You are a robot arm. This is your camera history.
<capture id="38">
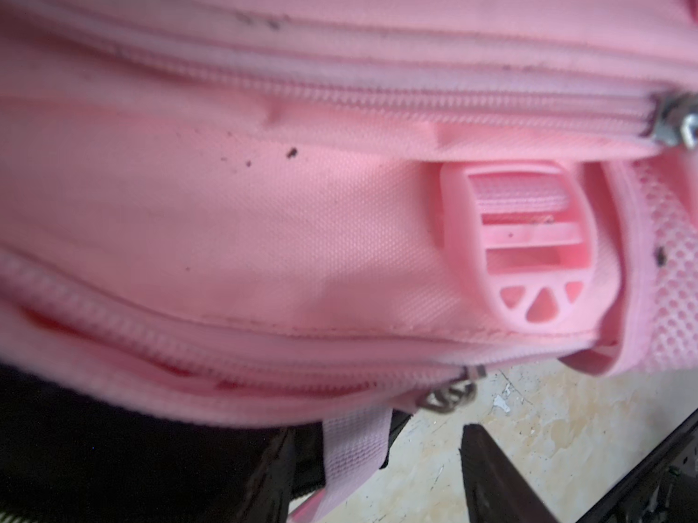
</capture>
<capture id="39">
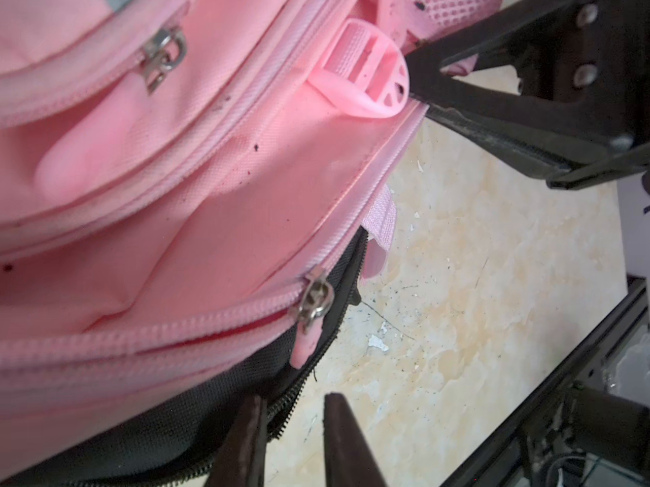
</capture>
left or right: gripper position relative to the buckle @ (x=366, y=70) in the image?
left

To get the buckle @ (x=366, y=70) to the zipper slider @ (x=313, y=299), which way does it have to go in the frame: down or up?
down

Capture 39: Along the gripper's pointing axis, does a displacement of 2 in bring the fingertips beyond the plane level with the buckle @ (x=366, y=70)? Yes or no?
no

